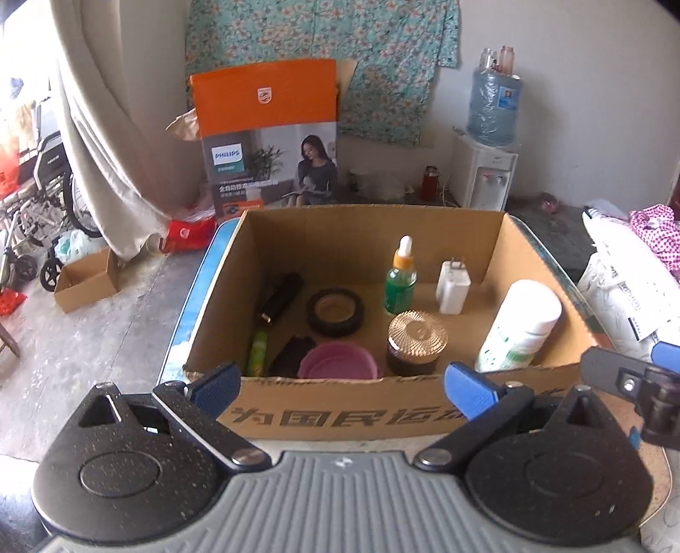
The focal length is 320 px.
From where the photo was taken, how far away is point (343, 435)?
0.818 feet

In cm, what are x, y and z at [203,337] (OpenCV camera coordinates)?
(-10.2, 3.4, 21.6)

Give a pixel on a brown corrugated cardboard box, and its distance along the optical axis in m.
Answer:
(374, 238), 0.376 m

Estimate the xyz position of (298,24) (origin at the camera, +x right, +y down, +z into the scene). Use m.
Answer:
(-0.211, -1.294, 1.123)

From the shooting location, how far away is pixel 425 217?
0.357 metres

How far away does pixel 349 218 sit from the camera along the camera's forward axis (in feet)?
1.173

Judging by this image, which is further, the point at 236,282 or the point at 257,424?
the point at 236,282

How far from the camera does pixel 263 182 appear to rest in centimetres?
102.4

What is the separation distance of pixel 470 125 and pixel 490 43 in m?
0.510

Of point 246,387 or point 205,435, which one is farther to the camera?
point 246,387

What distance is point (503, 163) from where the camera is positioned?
1378mm

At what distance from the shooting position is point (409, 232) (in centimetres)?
36.9

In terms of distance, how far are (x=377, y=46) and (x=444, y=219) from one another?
4.624ft

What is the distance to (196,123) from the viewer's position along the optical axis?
0.832 metres

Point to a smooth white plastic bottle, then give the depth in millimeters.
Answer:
[521, 326], 235 millimeters

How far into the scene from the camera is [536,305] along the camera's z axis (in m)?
0.233

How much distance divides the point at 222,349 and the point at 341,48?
5.167 ft

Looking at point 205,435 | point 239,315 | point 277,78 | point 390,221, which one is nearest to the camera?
point 205,435

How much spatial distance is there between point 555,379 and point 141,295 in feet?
4.313
